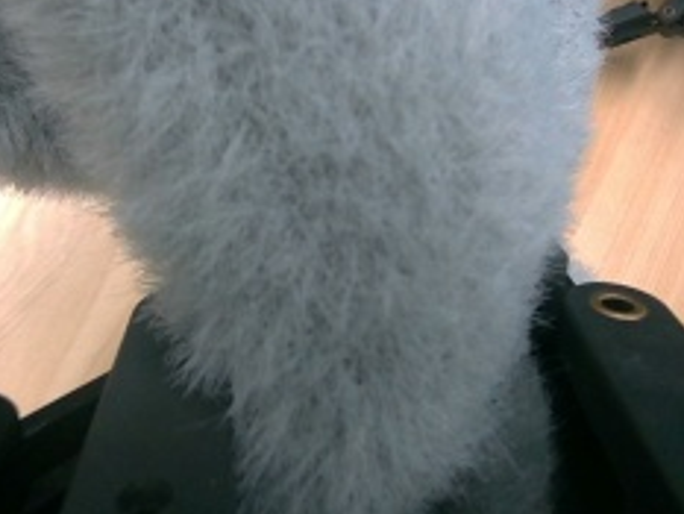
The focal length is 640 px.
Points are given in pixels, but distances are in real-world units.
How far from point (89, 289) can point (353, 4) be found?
8.63 inches

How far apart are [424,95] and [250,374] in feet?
0.108

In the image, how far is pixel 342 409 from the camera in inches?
2.60

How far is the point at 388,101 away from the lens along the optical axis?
2.43 inches

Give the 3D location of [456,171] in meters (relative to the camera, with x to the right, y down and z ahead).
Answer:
(0.012, -0.009, 0.066)

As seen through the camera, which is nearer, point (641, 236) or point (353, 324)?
point (353, 324)

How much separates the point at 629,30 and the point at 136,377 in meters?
0.320

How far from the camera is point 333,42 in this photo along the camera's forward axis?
5.9cm

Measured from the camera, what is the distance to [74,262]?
0.251 m

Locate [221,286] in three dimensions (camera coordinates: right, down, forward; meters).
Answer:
(-0.012, 0.003, 0.064)

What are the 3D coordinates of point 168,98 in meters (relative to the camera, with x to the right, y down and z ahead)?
(-0.017, -0.015, 0.059)

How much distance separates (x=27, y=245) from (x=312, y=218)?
221 mm

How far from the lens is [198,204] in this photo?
6.2 cm

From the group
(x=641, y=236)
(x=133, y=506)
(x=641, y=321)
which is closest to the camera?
(x=133, y=506)

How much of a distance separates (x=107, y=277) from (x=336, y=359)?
8.23 inches

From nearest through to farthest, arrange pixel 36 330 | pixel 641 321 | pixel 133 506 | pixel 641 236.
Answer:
pixel 133 506, pixel 641 321, pixel 36 330, pixel 641 236

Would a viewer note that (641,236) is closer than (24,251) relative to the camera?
No

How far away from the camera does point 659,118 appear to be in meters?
0.345

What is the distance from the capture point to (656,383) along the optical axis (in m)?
0.065

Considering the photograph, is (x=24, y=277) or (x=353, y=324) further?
(x=24, y=277)

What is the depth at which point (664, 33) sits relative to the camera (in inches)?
12.40

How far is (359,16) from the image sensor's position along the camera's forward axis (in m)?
0.059

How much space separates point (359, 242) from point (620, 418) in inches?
1.19
